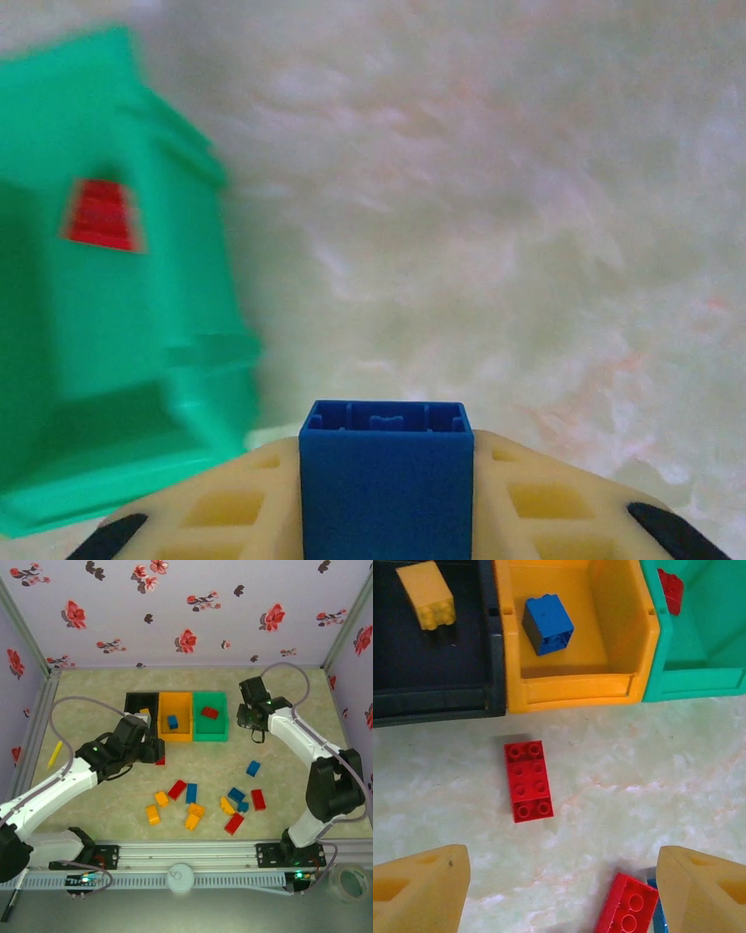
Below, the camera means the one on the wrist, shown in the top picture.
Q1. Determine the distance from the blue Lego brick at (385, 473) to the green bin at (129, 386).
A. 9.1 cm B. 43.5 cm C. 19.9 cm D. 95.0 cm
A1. C

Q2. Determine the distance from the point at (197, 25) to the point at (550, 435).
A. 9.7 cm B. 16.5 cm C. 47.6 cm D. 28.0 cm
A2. D

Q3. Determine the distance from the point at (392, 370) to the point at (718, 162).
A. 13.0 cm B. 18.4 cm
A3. B

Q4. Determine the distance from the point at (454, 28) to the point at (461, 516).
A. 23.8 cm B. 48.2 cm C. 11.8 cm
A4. A

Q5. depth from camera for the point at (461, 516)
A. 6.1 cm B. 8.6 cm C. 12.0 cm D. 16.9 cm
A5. A

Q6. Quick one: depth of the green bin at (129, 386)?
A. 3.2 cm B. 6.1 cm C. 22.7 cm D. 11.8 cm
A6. C

